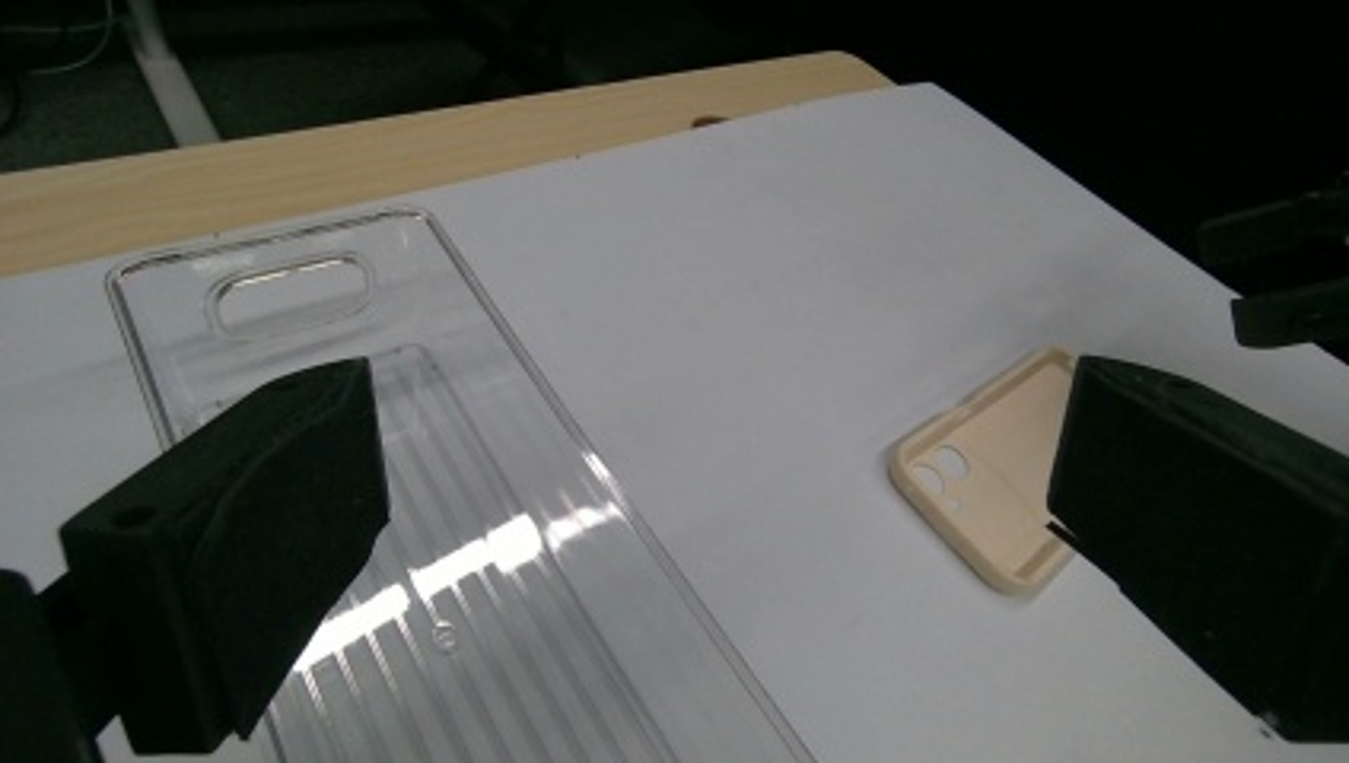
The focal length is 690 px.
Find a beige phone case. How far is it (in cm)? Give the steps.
Location: (971, 465)
Opposite edges: (968, 399), (1071, 553)
Span in pixels = √((1071 − 968)² + (553 − 399)²) = 185 px
True span ≈ 8.7 cm
Depth = focal length × true span / span in pixels = 690 × 8.7 / 185 = 32.4 cm
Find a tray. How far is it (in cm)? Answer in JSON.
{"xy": [523, 643], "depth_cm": 23.5}
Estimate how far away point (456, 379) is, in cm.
29.7
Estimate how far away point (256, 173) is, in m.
0.373
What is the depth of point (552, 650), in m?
0.236
